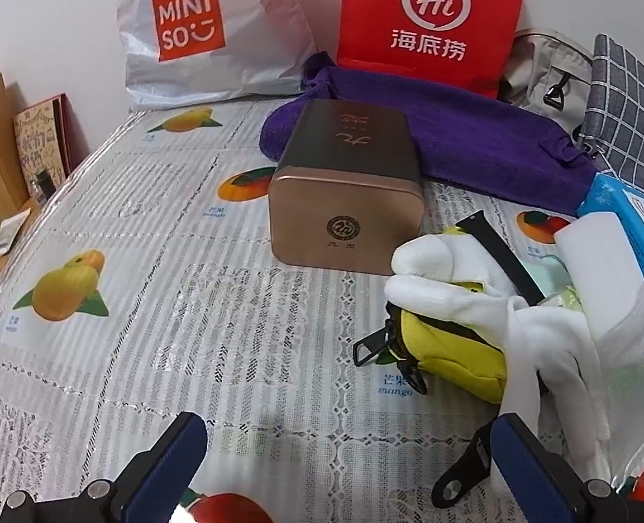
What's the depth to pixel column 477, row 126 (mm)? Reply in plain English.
From the lens, pixel column 477, row 126 is about 388 millimeters away.

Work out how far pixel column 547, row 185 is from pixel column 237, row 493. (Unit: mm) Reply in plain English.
Taking depth into account, pixel column 547, row 185 and pixel column 237, row 493 are 332 millimeters apart.

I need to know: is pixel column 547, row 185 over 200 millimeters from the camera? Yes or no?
Yes.

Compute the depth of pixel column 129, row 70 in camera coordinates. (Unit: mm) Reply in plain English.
The camera sees pixel column 129, row 70 at a depth of 347 millimeters.

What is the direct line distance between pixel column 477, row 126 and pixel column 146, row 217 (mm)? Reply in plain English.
Pixel column 477, row 126 and pixel column 146, row 217 are 388 millimeters apart.

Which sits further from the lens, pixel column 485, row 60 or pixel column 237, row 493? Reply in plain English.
Between pixel column 237, row 493 and pixel column 485, row 60, the object deeper in the scene is pixel column 485, row 60.

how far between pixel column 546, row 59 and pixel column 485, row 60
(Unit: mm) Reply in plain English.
The 3D distance between pixel column 546, row 59 and pixel column 485, row 60 comes to 107 millimeters.

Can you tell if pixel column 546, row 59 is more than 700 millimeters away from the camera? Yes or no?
No.

